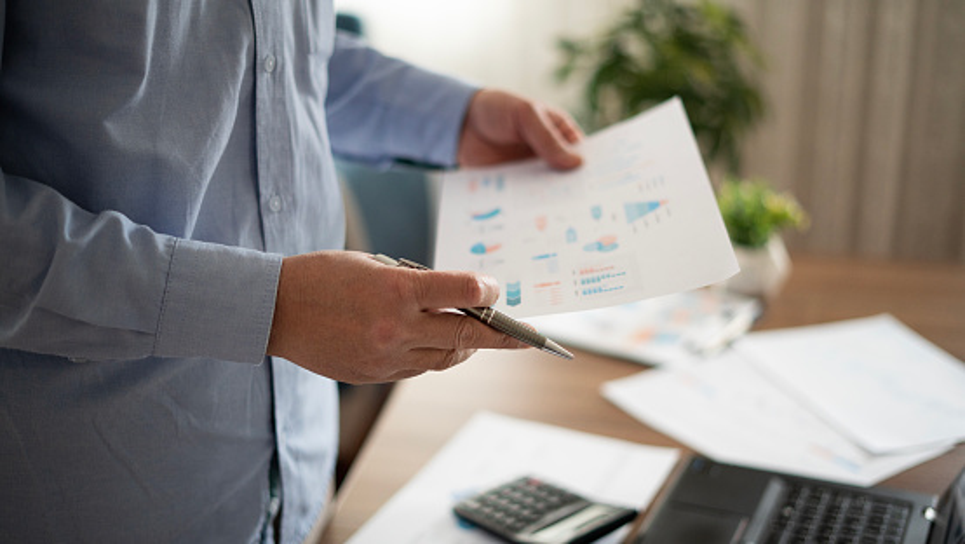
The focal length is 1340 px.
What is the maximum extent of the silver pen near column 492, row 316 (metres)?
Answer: Looks like 0.148 metres.
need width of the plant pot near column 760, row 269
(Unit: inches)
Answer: Best guess: 3.2 inches.
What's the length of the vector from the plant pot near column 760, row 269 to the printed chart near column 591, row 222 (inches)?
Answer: Roughly 23.1 inches.
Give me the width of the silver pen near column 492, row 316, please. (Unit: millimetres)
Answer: About 10 millimetres, judging by the image.
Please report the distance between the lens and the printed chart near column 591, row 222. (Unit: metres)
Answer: 1.051 metres.
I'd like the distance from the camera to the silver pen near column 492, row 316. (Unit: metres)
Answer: I'd say 0.885 metres.
